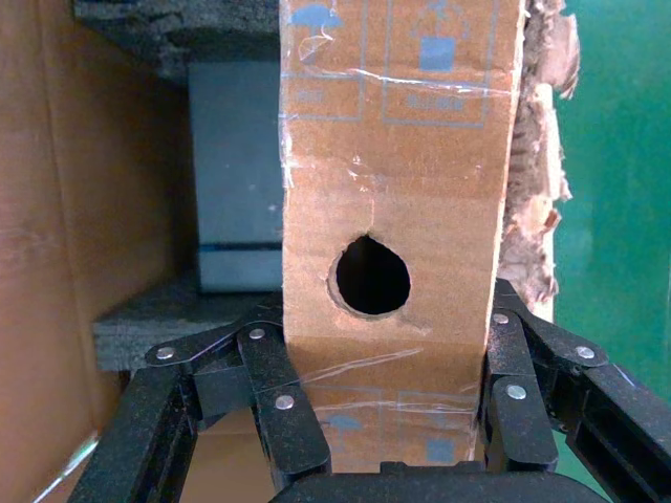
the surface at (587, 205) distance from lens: 41 centimetres
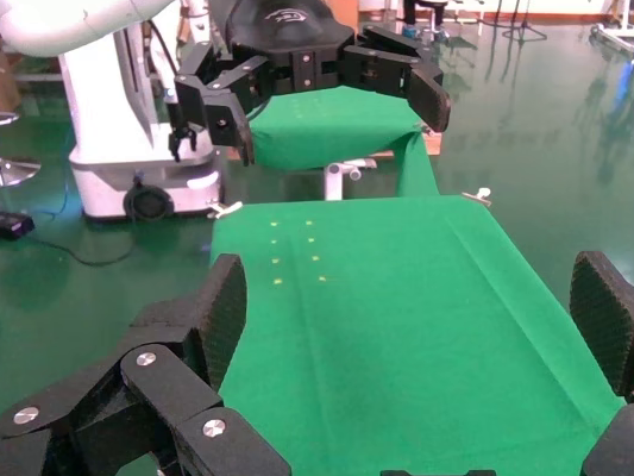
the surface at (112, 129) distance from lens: 186 centimetres
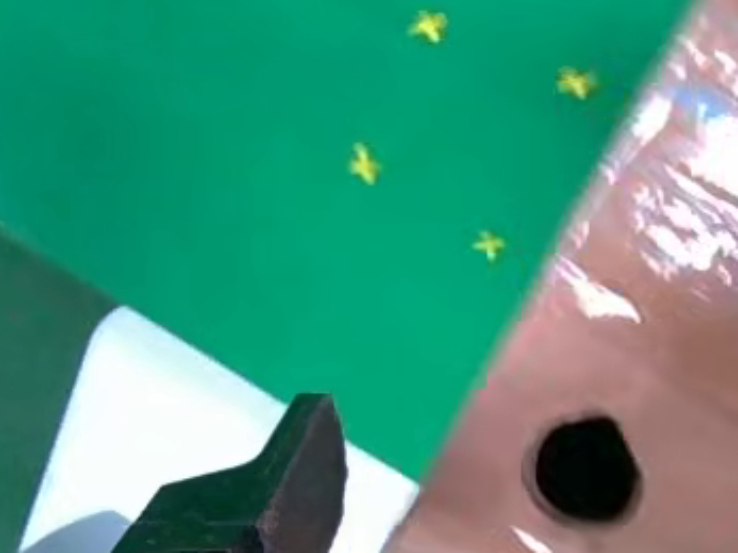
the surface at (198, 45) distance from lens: 43 centimetres
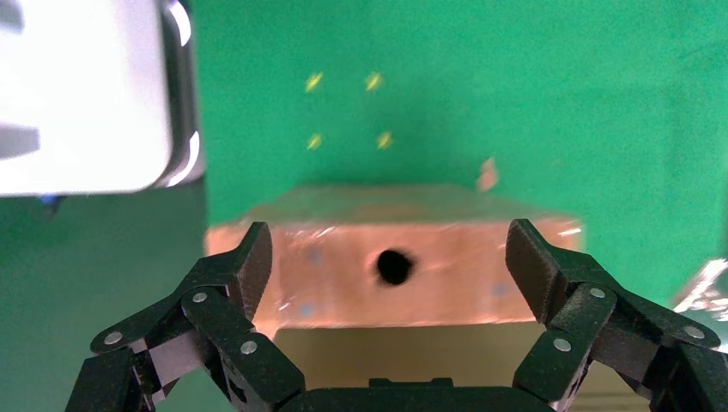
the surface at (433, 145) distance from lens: 40 centimetres
